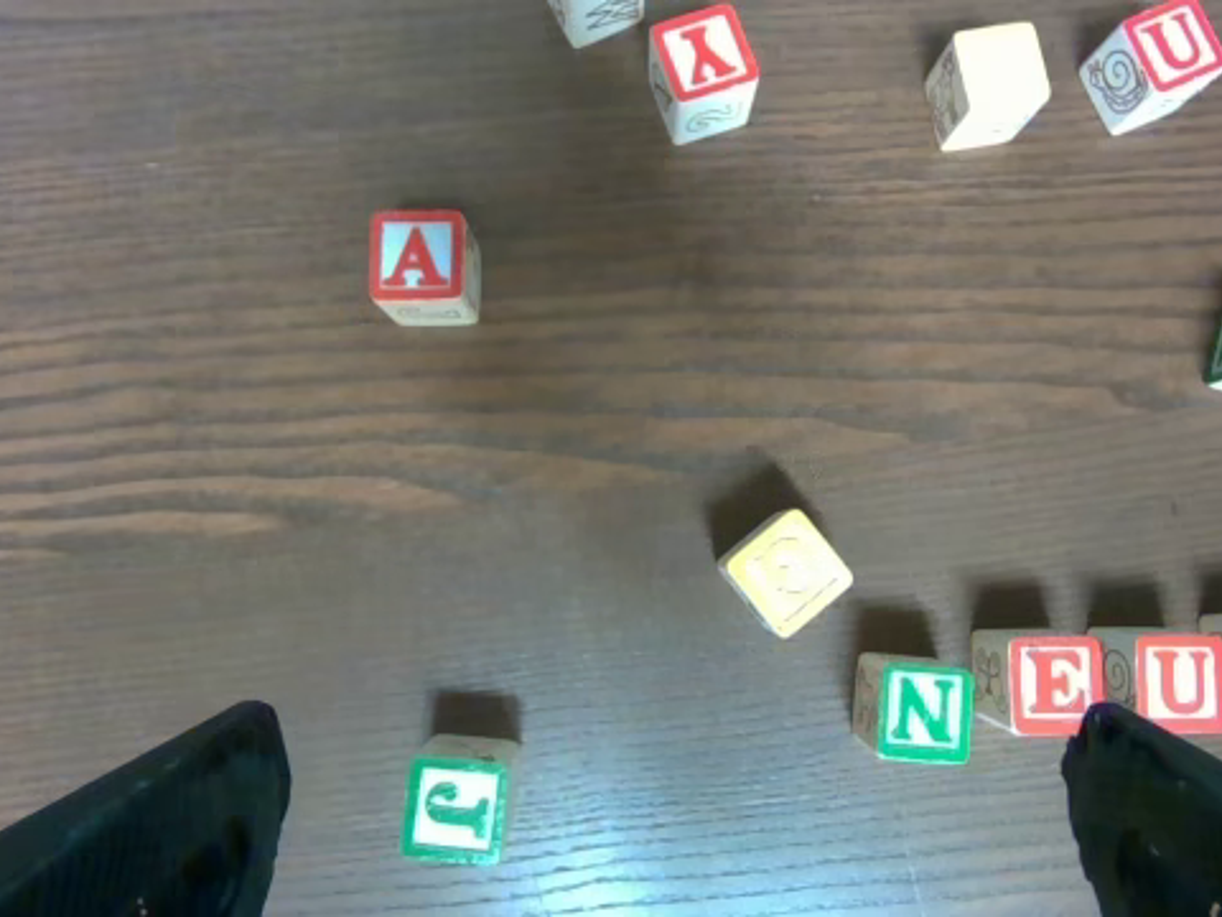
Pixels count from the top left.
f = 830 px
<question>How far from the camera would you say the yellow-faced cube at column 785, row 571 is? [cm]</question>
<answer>26.0</answer>
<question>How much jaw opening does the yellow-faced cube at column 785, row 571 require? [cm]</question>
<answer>3.1</answer>
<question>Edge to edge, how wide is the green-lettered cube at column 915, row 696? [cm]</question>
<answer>3.7</answer>
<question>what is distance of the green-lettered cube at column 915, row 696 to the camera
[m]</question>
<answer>0.258</answer>
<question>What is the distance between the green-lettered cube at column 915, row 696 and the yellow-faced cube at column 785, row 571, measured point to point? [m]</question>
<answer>0.056</answer>
